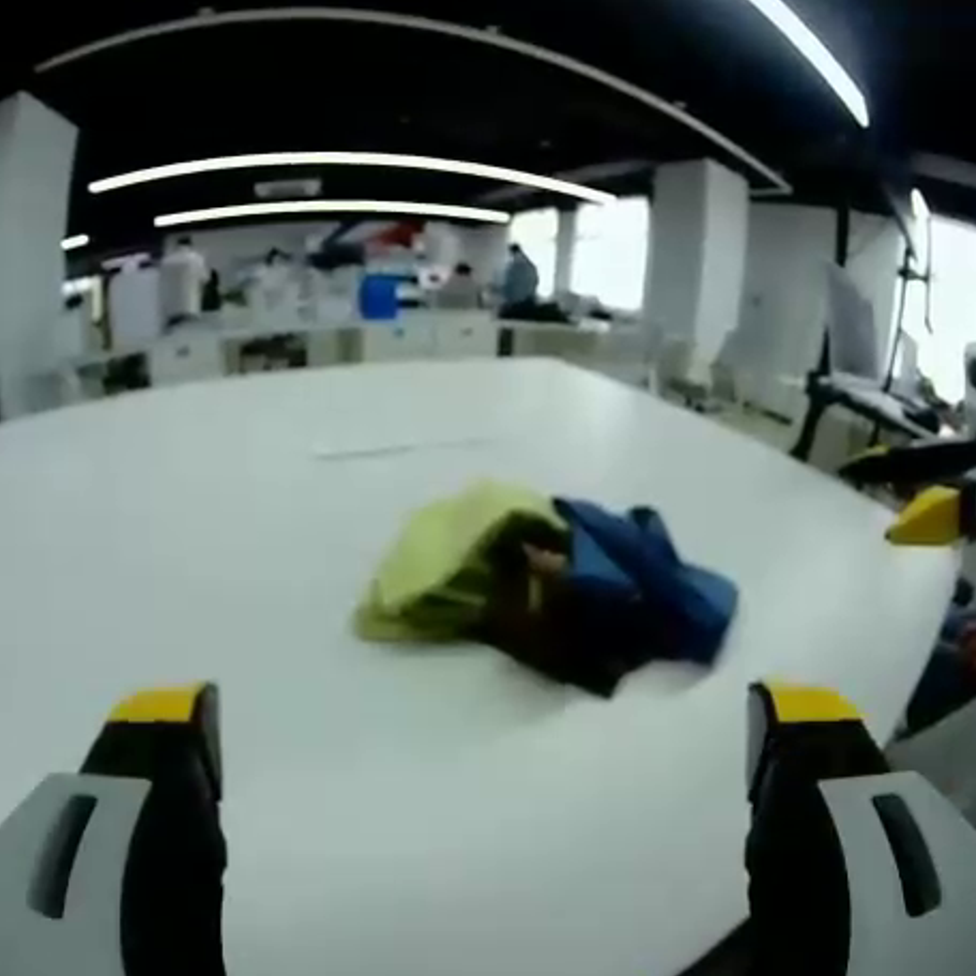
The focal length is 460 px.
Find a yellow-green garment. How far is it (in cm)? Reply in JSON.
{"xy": [431, 583], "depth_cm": 26.7}
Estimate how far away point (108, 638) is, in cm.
22.6
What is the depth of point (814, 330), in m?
3.384
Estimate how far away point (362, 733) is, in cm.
20.8
